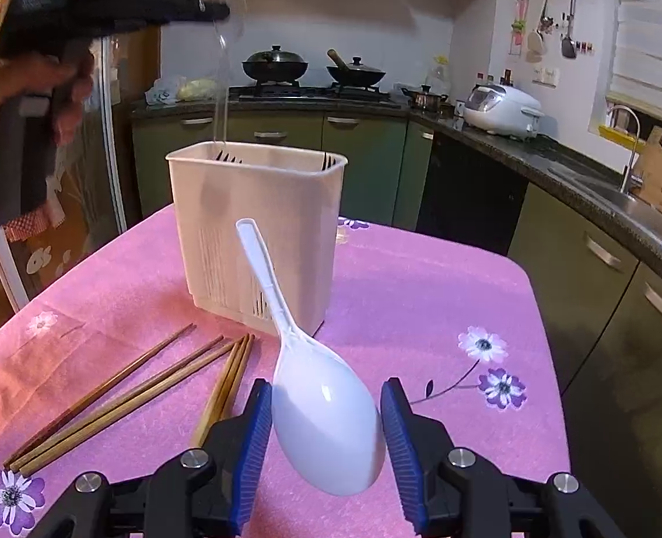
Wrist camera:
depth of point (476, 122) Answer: 50.4 inches.
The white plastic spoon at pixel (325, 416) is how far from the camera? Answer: 4.4 inches.
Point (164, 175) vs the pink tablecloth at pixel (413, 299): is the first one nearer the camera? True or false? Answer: False.
